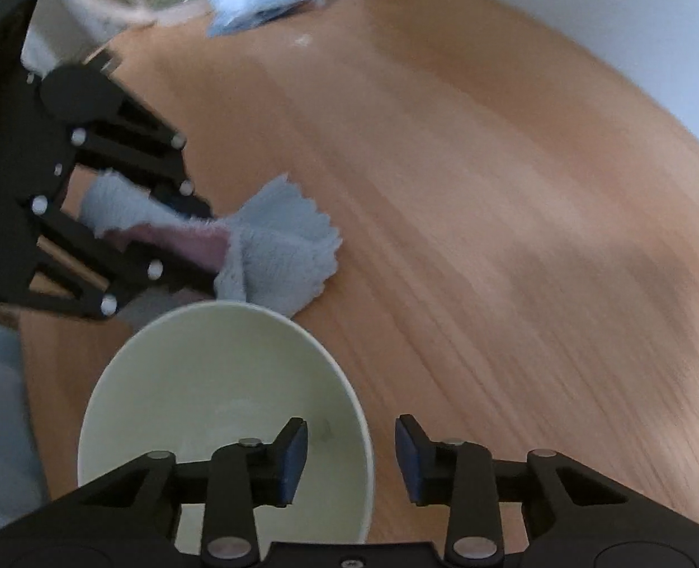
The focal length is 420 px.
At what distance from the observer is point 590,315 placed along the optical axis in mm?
144

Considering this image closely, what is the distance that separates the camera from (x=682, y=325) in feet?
0.432

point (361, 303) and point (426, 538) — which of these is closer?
point (426, 538)

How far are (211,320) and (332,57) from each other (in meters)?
0.199

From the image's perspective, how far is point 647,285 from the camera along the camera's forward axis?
143 mm

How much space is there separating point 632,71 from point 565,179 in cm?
12.1

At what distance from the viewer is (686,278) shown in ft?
0.456

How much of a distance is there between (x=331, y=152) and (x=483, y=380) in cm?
13.3

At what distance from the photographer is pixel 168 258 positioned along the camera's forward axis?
0.142m

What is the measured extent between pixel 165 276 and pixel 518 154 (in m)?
0.164

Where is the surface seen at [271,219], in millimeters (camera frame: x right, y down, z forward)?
(-36, -30, 192)

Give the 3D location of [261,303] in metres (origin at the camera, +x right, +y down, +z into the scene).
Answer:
(-0.037, 0.008, 0.175)

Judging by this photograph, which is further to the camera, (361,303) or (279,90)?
(279,90)

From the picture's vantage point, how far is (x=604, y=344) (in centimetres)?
13.8

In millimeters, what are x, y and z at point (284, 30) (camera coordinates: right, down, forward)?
(-50, -197, 276)

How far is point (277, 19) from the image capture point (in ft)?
0.948

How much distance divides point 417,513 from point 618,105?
232 mm

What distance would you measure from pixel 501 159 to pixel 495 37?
0.377 feet

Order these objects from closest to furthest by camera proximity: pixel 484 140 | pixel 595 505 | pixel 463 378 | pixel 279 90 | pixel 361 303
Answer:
pixel 595 505, pixel 463 378, pixel 361 303, pixel 484 140, pixel 279 90

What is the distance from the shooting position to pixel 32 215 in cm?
11.2

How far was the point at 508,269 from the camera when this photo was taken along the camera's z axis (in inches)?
6.29

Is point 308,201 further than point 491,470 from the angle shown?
Yes

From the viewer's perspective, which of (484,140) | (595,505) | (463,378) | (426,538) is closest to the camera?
(595,505)
